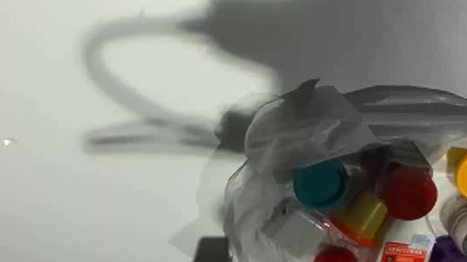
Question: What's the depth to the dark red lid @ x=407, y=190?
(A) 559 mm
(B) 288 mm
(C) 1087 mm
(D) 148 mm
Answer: A

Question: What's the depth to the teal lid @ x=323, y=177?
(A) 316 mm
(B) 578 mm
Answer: B

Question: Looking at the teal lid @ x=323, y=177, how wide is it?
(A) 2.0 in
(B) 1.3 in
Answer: A

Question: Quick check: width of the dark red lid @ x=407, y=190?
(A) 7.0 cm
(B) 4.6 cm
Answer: B

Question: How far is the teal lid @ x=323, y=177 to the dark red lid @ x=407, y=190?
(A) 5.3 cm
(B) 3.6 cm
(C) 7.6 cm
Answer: C

